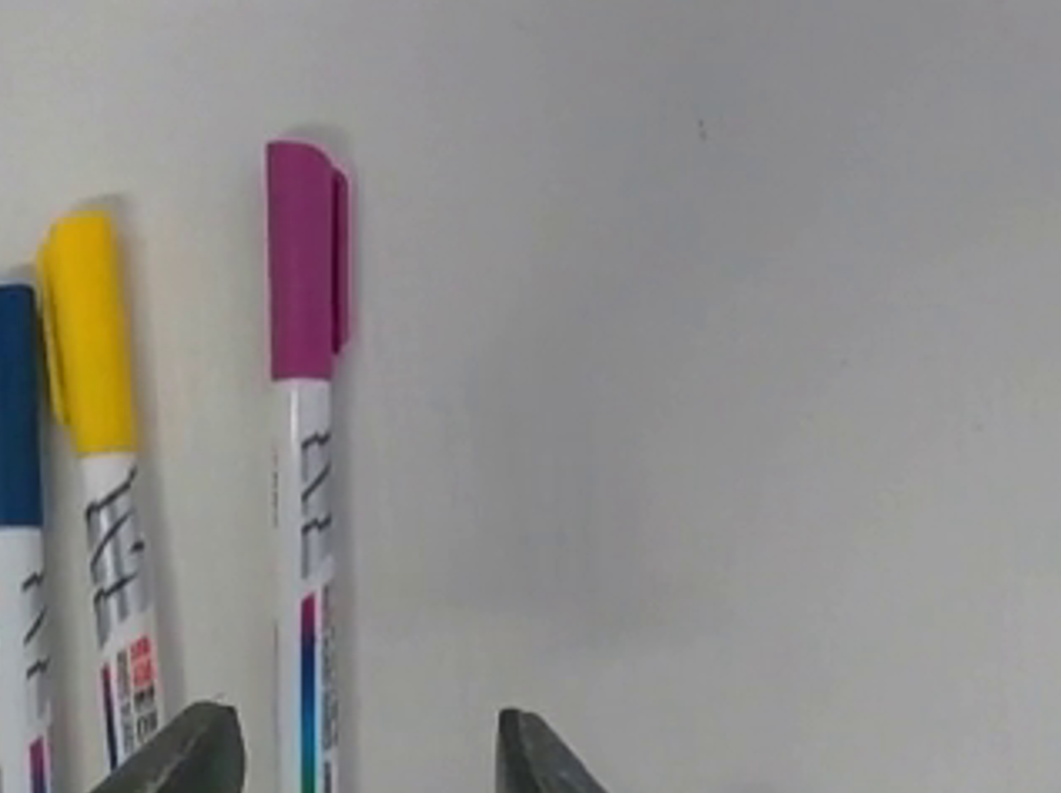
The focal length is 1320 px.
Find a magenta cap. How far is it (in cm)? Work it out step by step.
Position in the image: (309, 195)
Endpoints: (305, 144), (310, 375)
Size in the image = sqrt((310 - 305)**2 + (375 - 144)**2) = 231 px
Actual size ~ 4.0 cm
Distance from the camera = focal length * actual size / size in the image = 1320 * 4.0 / 231 = 22.9 cm
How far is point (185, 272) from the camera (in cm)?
23.4
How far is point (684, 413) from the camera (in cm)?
24.0
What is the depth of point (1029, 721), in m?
0.243
